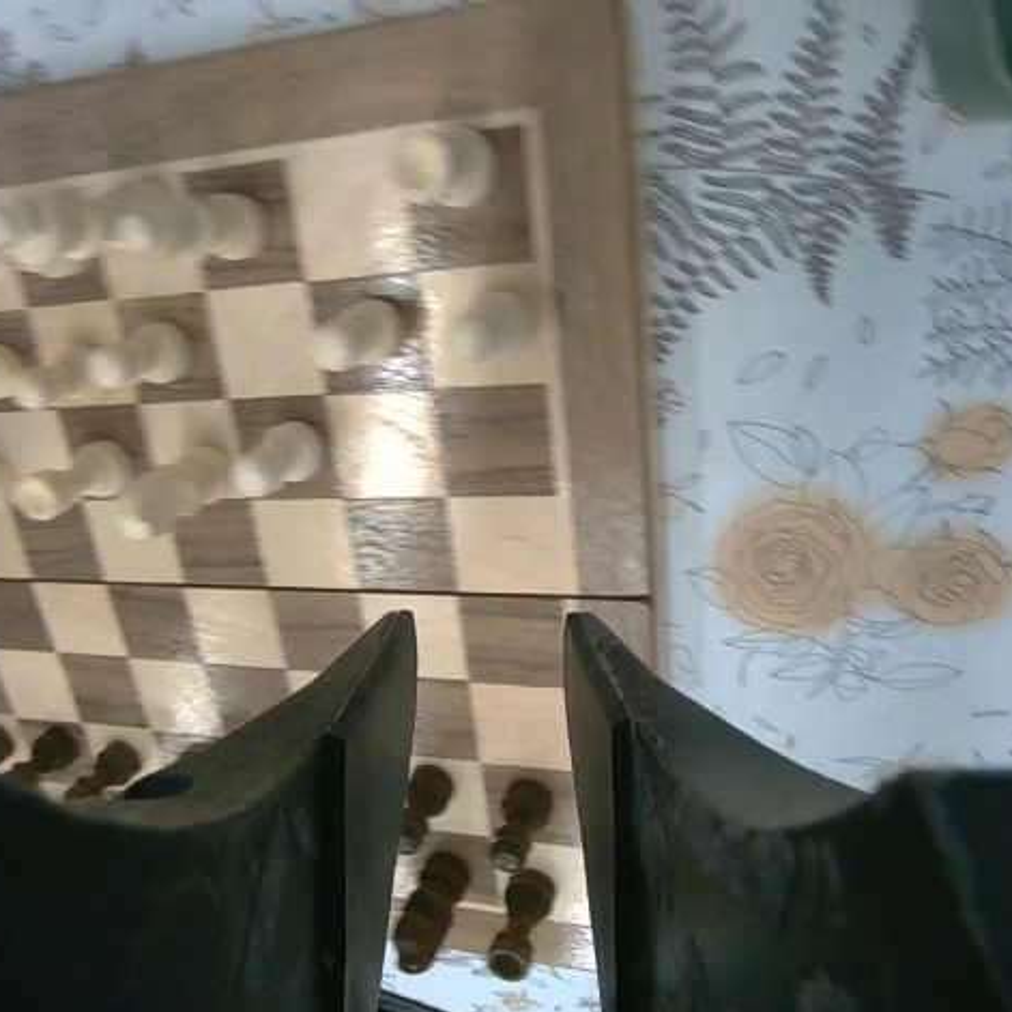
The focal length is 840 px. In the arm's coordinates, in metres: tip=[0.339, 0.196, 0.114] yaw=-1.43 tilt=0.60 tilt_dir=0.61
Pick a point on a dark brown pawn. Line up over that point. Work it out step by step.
Dark brown pawn: pixel (445, 879)
Where the gripper would land: (575, 501)
Offset right in the picture ≈ -0.039 m
Offset up in the picture ≈ -0.134 m
Picture right, in the arm's axes = (cos(yaw), sin(yaw)) = (cos(-1.43), sin(-1.43)) = (0.140, -0.990)
Picture up, in the arm's axes = (-sin(yaw), cos(yaw)) = (0.990, 0.140)
Move = offset right × picture right + offset up × picture up = -0.039 × (0.140, -0.990) + (-0.134) × (0.990, 0.140) = (-0.138, 0.020) m
Target = tip + move = (0.339, 0.196) + (-0.138, 0.020) = (0.201, 0.216) m
Distance to move = √((-0.138)² + 0.020²) = 0.139 m
Already lined up (within 0.02 m)? 0.139 ≥ 0.02, so no
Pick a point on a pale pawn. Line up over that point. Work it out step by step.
Pale pawn: pixel (102, 471)
Where the gripper would land: (575, 501)
Offset right in the picture ≈ -0.139 m
Offset up in the picture ≈ 0.001 m
Picture right, in the arm's axes = (cos(yaw), sin(yaw)) = (cos(-1.43), sin(-1.43)) = (0.140, -0.990)
Picture up, in the arm's axes = (-sin(yaw), cos(yaw)) = (0.990, 0.140)
Move = offset right × picture right + offset up × picture up = -0.139 × (0.140, -0.990) + 0.001 × (0.990, 0.140) = (-0.018, 0.138) m
Target = tip + move = (0.339, 0.196) + (-0.018, 0.138) = (0.321, 0.334) m
Distance to move = √((-0.018)² + 0.138²) = 0.139 m
Already lined up (within 0.02 m)? 0.139 ≥ 0.02, so no
